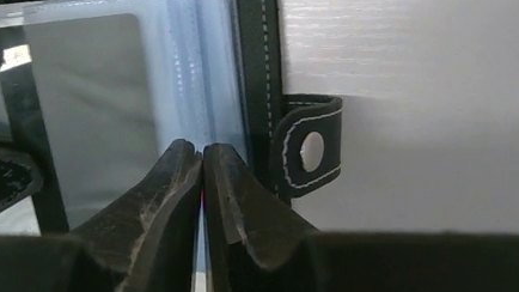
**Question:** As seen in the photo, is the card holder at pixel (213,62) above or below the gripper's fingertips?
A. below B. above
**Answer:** B. above

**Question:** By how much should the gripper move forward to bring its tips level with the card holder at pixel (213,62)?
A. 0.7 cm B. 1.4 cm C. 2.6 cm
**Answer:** C. 2.6 cm

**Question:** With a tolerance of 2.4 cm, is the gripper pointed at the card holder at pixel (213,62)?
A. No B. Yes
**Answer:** B. Yes

